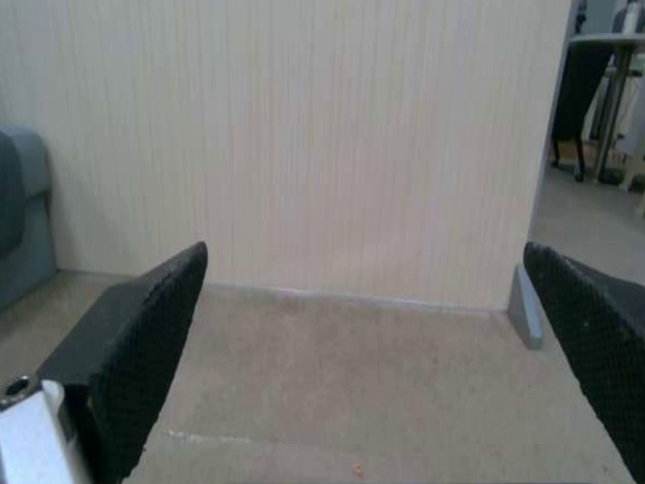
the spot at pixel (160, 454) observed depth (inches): 22
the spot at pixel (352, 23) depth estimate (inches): 31
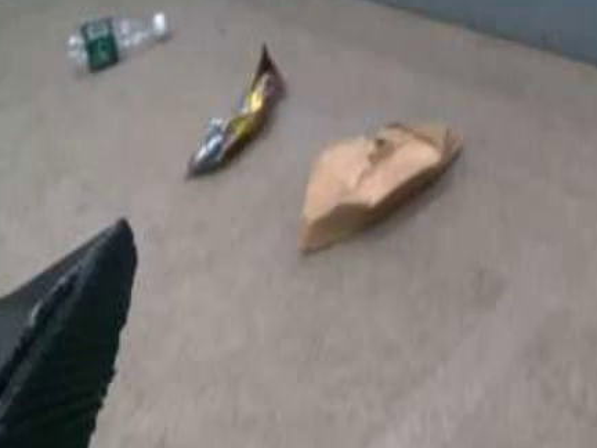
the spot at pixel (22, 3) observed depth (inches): 58
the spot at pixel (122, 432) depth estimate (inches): 23
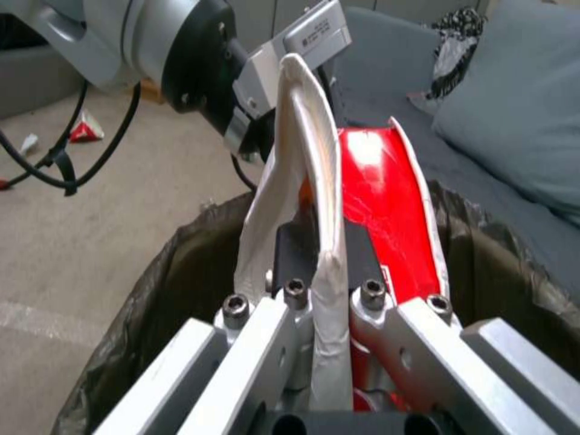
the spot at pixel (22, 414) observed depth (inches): 19
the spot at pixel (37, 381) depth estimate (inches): 20
